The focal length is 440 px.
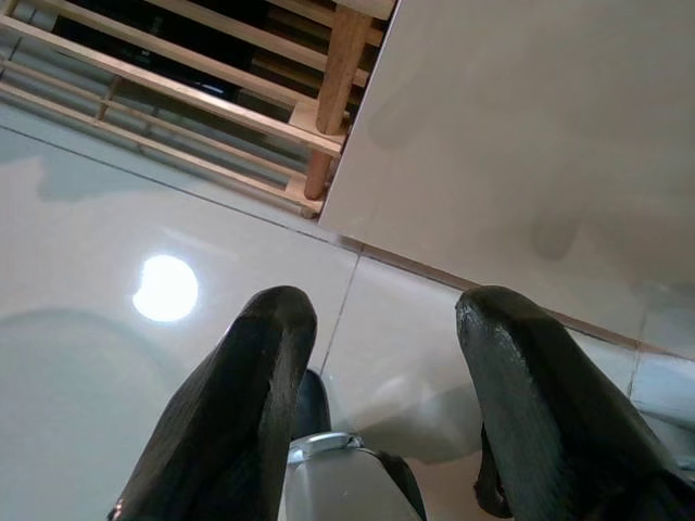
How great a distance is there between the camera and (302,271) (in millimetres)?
681

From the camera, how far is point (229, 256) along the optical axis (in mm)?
667

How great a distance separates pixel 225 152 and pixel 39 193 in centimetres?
27.7

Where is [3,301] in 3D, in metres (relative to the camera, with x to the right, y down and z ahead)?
(-0.489, 0.059, 0.619)

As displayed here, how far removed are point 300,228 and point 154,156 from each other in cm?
24.4

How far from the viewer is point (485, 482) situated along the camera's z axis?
0.647 meters

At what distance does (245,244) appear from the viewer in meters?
0.673

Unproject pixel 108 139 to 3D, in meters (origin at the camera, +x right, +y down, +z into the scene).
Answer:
(-0.369, -0.182, 0.668)

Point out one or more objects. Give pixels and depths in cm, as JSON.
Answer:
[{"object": "glossy floor tiles", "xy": [129, 357], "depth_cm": 63.3}]

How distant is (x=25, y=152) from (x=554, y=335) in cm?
79.0

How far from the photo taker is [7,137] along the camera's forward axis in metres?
0.648

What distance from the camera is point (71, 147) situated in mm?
656

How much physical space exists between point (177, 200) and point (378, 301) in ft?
1.117

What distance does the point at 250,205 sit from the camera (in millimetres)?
679

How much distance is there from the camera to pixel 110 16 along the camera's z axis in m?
0.476
